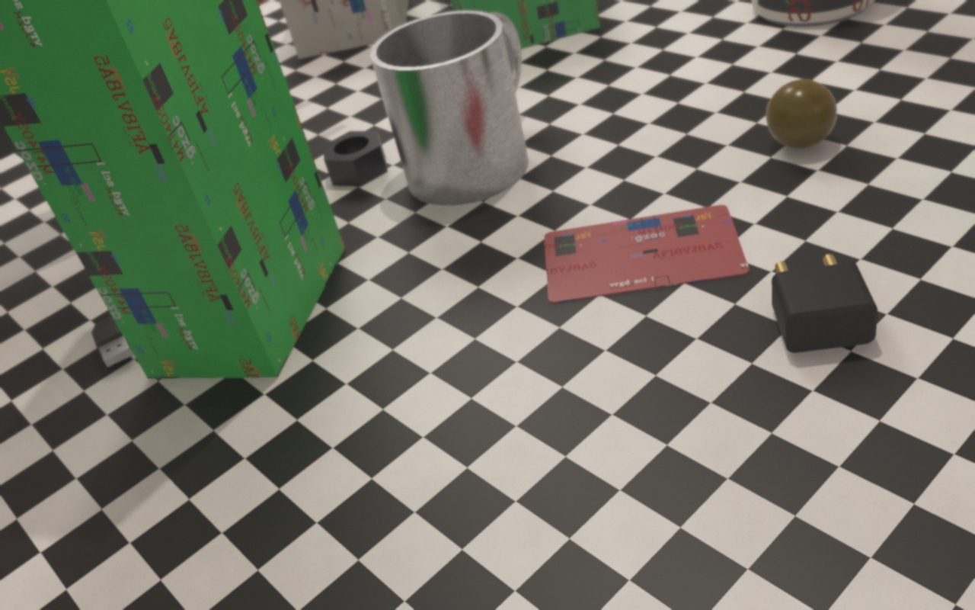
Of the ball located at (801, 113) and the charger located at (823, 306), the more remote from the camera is the ball.
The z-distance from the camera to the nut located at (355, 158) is 51cm.
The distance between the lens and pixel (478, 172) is 48cm.
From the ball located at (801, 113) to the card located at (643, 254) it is 10cm.
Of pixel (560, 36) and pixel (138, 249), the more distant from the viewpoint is pixel (560, 36).
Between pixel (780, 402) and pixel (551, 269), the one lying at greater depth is pixel (551, 269).
